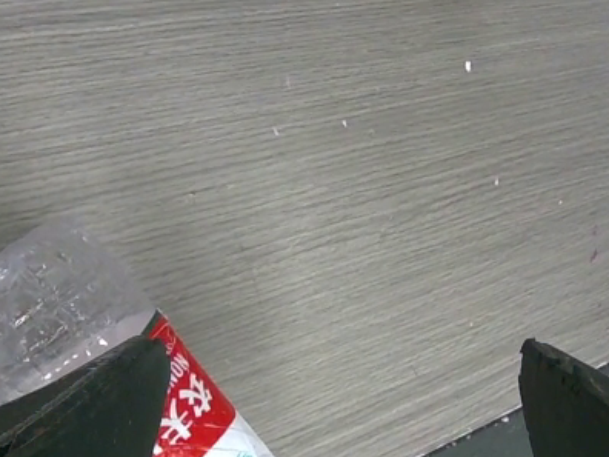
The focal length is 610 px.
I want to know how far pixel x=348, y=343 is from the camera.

I'd estimate 28.5 centimeters.

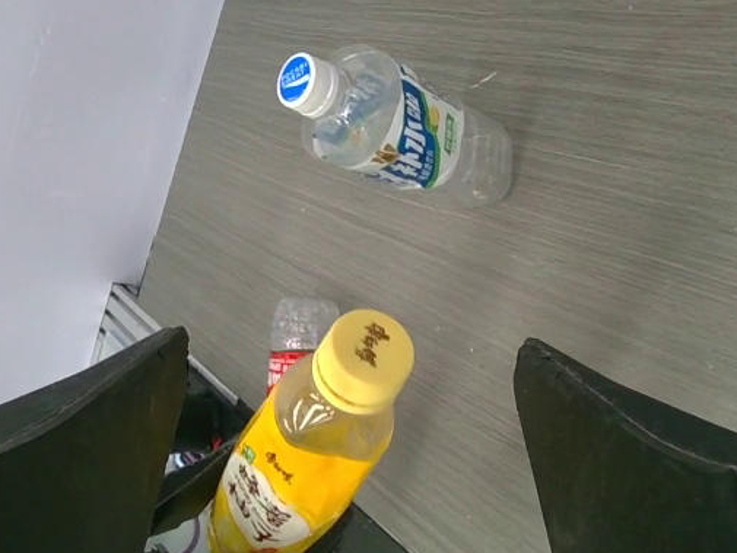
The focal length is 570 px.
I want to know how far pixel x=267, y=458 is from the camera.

I'd estimate 22.4 centimeters.

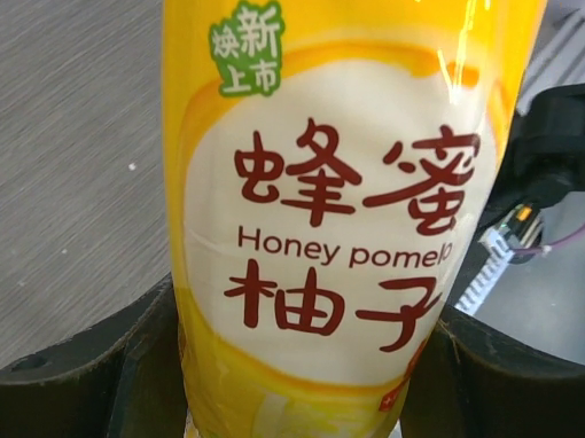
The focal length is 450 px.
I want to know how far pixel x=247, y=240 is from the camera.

I'd estimate 7.7 centimeters.

